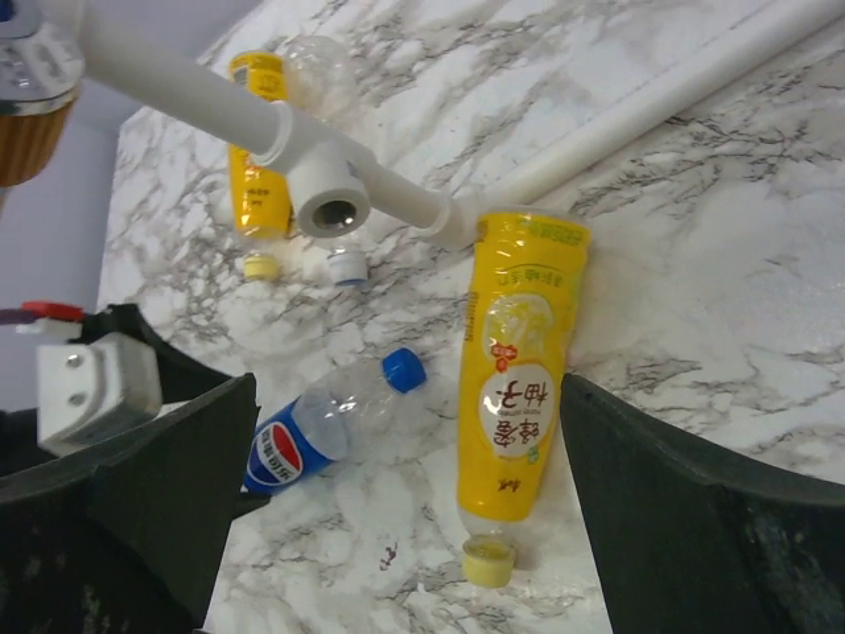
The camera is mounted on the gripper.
Q1. If we want the blue cap at pixel (403, 369) and the yellow bottle at pixel (530, 254) less likely to touch, which way should the yellow bottle at pixel (530, 254) be nudged sideways in the picture, left or right?
A1. right

Q2. To bring the blue cap at pixel (403, 369) into the middle of the view after focusing on the yellow bottle at pixel (530, 254), should I tell the operator to pan right or left?
A2. left

